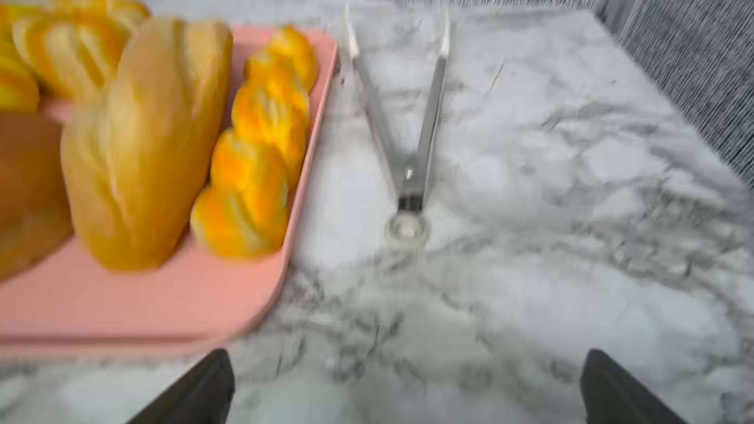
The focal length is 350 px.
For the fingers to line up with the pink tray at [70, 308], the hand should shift 5.8 in left.
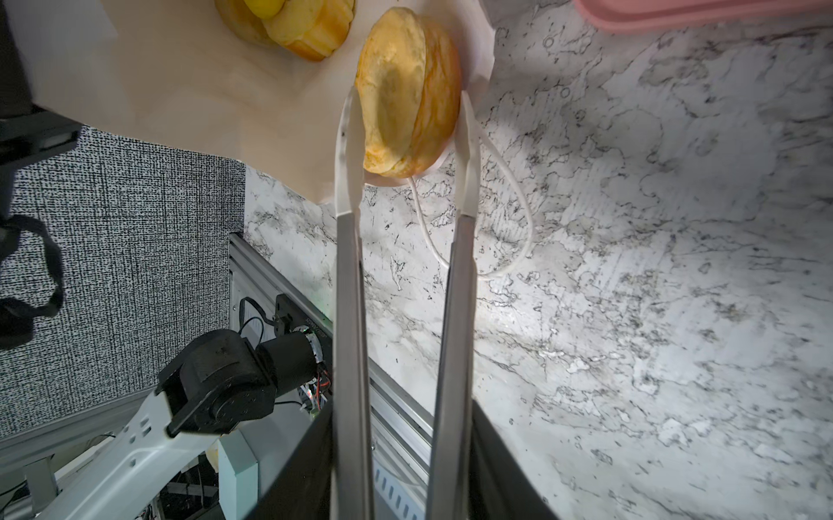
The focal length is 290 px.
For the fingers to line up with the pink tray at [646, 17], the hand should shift 4.8 in right.
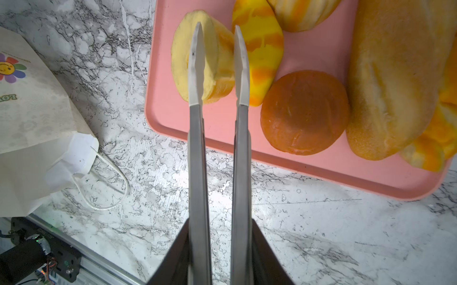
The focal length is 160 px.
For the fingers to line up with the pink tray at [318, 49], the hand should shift 4.8 in right.
